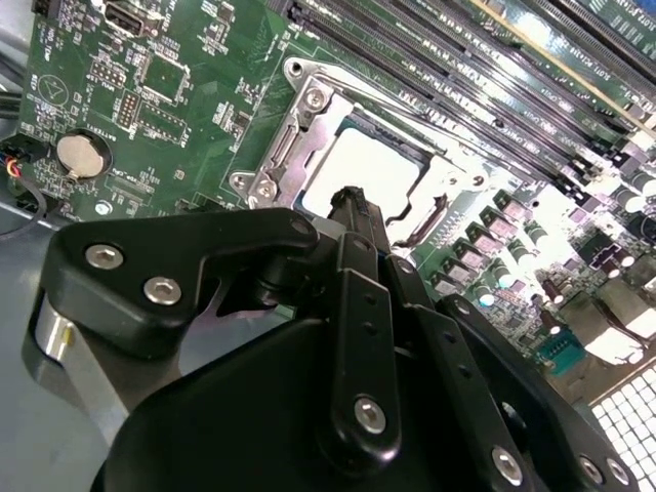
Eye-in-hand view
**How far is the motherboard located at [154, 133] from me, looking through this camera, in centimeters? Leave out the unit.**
17.9

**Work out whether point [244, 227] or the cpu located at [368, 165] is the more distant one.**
cpu located at [368, 165]

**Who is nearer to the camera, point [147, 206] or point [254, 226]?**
point [254, 226]

